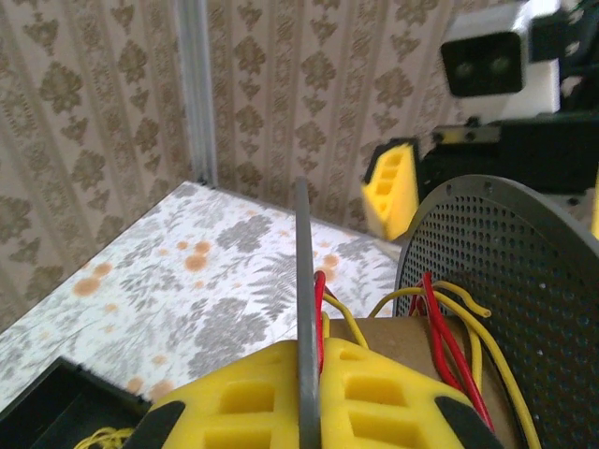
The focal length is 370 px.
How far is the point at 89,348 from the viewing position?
20.82 inches

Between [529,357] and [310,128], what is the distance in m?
0.684

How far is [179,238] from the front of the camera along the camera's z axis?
71.8 cm

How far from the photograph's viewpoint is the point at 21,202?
50.5cm

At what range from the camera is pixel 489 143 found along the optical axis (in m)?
0.232

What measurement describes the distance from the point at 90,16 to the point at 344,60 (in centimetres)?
39.7

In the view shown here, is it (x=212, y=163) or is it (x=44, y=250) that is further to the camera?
(x=212, y=163)

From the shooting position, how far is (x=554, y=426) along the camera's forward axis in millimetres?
91

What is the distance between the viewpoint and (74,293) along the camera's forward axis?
598 mm

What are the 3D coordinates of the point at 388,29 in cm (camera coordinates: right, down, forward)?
(13.9, -31.6, 58.4)

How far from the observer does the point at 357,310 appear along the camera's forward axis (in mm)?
628

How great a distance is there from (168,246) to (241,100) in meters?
0.335

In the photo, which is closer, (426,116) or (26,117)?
(26,117)

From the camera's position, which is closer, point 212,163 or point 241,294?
point 241,294

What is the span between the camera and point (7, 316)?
1.761 ft

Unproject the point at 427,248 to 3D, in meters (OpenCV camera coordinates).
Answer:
(0.057, 0.011, 0.166)

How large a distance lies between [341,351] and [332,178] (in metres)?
0.724

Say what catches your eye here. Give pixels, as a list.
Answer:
- red cable [321, 304]
